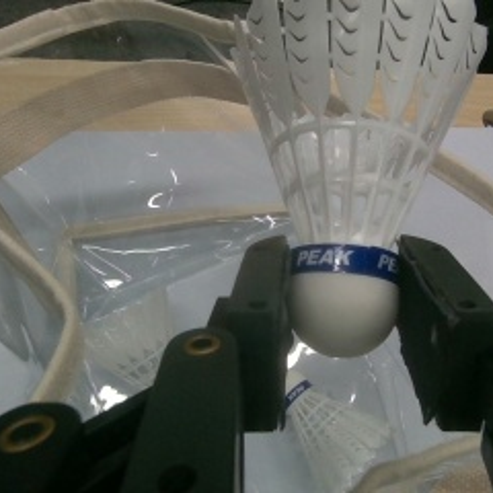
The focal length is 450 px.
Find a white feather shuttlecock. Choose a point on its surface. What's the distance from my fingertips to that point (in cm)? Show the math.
Where the fingertips would meet: pixel (340, 272), depth: about 11.2 cm
White feather shuttlecock: pixel (128, 335), depth: about 29.6 cm
Forward = object depth - fingertip depth = 29.6 - 11.2 = 18.4 cm
Right of the fingertips: about -12.4 cm
Down from the fingertips: about 5.4 cm
Straight-line distance = sqrt(forward^2 + right^2 + down^2) = sqrt(18.4^2 + (-12.4)^2 + 5.4^2) = 22.8 cm
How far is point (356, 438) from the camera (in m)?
0.257
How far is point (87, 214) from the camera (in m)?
0.323
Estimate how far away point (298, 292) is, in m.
0.088
